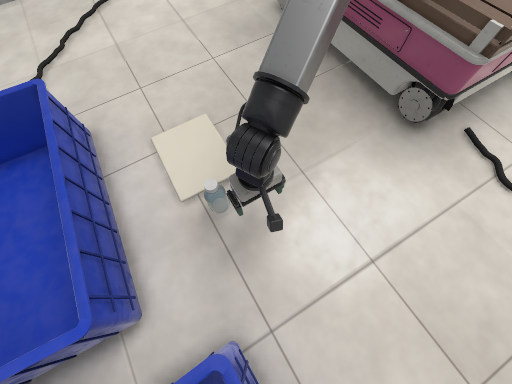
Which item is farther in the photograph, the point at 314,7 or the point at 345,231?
the point at 345,231

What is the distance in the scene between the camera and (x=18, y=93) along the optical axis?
23.69 inches

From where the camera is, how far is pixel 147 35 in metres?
0.993

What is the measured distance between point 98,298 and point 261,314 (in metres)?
0.335

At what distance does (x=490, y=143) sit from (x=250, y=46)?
88.8 centimetres

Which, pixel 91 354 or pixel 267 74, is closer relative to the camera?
pixel 267 74

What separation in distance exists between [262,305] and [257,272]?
0.075 metres

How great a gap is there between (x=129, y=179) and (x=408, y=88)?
88.2cm

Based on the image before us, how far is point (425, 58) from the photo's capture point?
61.6cm

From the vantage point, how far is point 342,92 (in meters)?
0.827

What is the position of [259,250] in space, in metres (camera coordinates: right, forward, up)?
(0.009, 0.609, -0.151)

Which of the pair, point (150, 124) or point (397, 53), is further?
point (150, 124)

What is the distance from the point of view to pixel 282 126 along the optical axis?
337 mm

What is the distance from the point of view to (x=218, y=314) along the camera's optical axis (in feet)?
1.806

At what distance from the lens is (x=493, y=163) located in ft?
2.259

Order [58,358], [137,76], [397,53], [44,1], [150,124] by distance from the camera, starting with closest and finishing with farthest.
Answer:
[58,358], [397,53], [150,124], [137,76], [44,1]

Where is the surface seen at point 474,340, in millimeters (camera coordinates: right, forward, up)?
(478, 515, -325)

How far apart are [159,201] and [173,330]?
1.089ft

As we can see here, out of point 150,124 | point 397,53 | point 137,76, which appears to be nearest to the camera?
point 397,53

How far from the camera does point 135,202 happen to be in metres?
0.675

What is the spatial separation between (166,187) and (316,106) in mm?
558

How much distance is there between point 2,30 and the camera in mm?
1038

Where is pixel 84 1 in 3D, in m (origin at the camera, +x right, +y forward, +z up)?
(-0.813, 1.114, 0.903)
